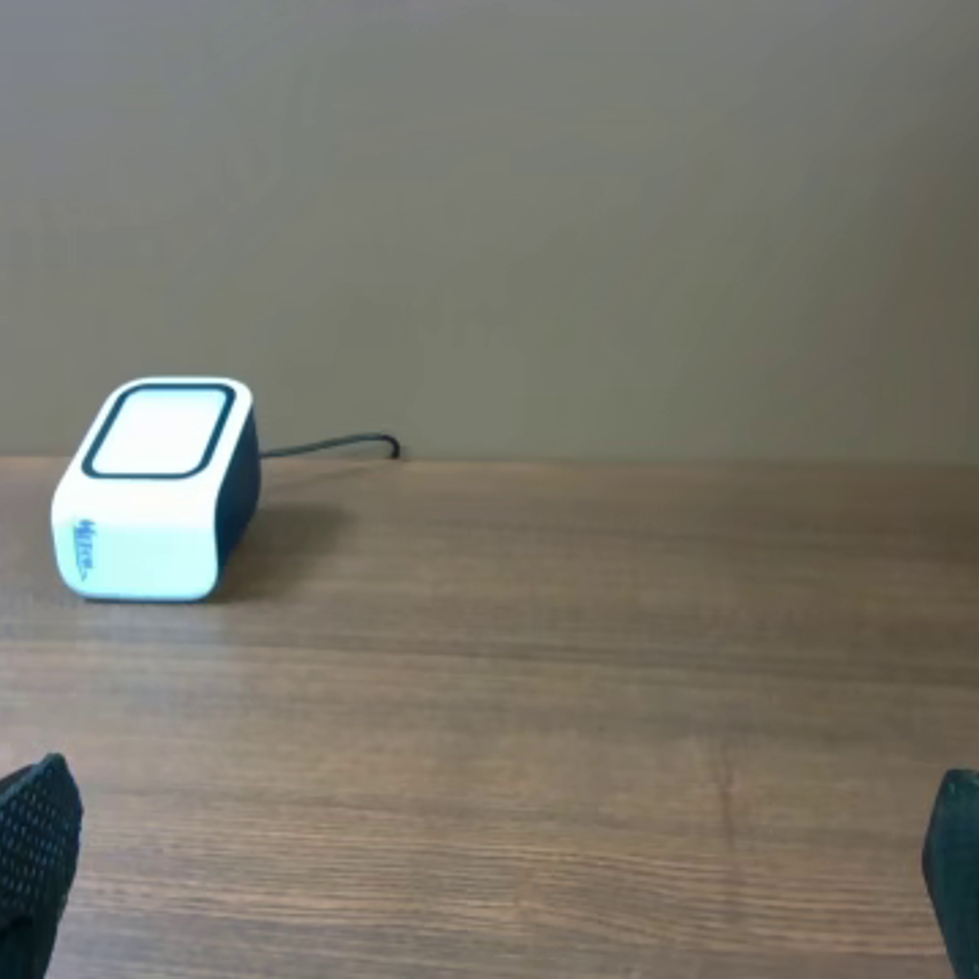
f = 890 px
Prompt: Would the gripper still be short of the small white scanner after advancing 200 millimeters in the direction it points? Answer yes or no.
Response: Yes

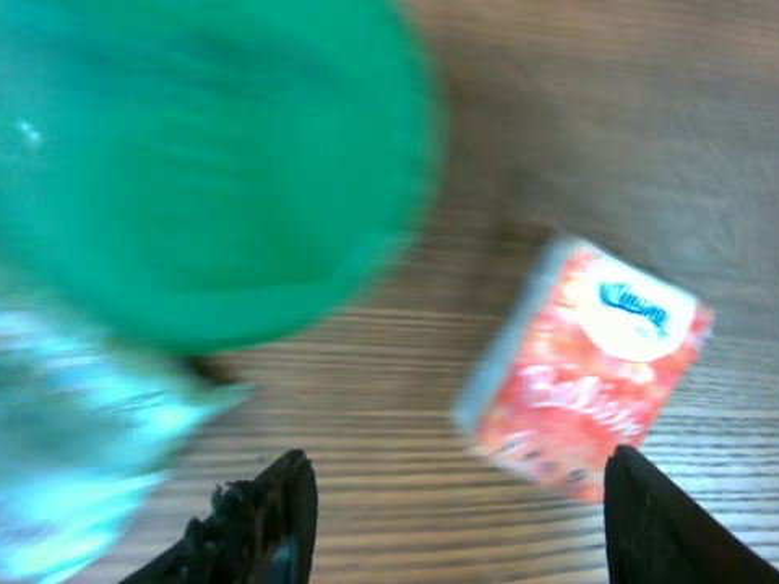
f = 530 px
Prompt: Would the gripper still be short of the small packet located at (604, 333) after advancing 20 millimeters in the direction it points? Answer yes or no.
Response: Yes

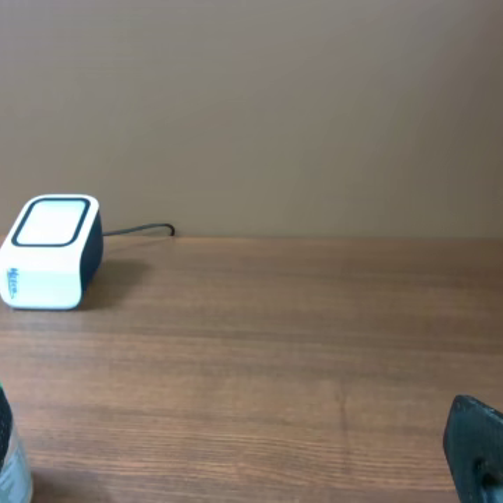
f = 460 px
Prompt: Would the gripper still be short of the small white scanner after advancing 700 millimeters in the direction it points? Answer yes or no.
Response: No

